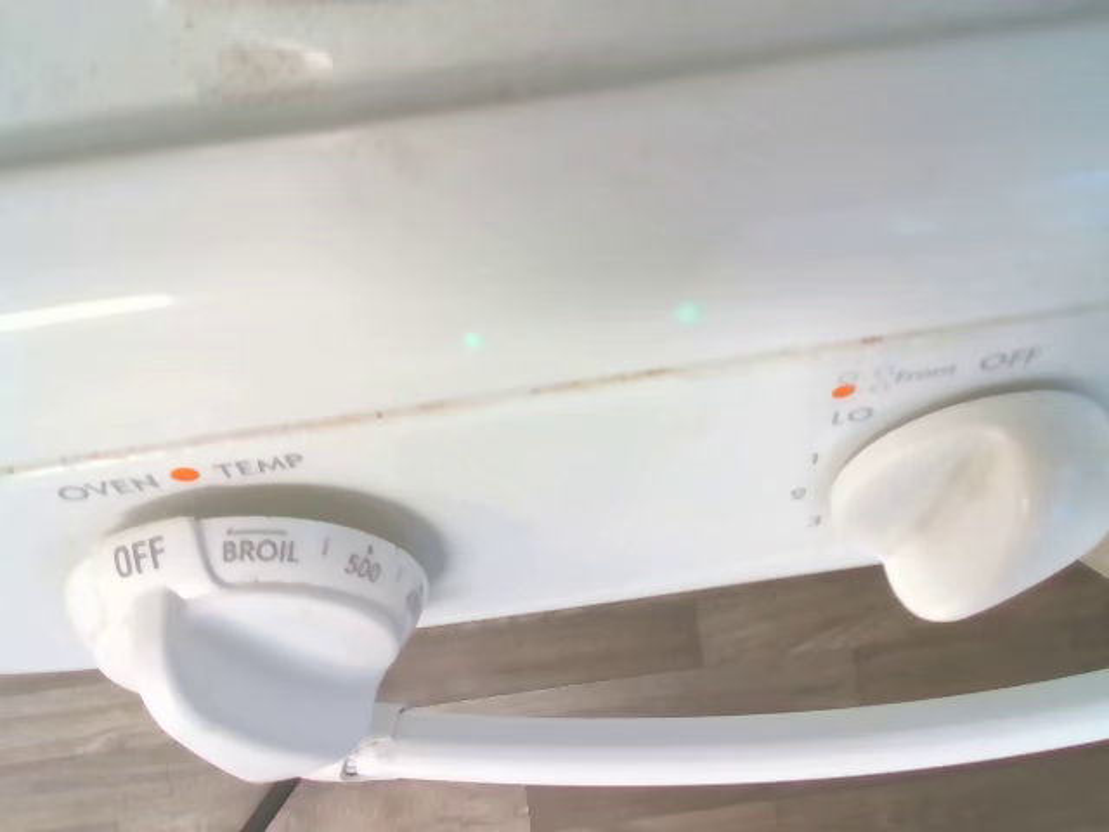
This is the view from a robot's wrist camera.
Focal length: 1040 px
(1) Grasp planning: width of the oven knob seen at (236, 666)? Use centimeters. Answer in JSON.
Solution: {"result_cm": 3.7}
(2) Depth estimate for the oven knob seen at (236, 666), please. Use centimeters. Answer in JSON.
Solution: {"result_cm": 16.6}
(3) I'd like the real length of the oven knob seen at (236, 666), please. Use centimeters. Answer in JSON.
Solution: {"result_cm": 5.5}
